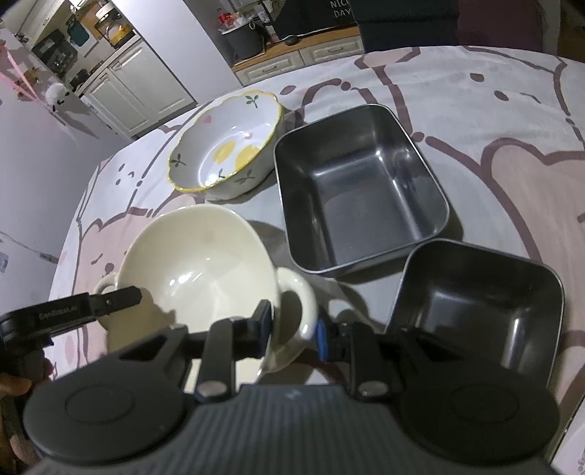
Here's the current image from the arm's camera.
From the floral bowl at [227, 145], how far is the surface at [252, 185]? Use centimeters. 9.0 centimeters
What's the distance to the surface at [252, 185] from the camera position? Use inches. Around 10.5 inches.
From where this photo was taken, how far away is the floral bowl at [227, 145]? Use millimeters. That's 315 millimeters.
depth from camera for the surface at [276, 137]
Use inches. Approximately 9.6 inches.
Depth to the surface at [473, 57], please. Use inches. The camera is 9.6 inches from the surface at [473, 57].
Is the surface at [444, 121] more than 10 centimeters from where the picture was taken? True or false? true
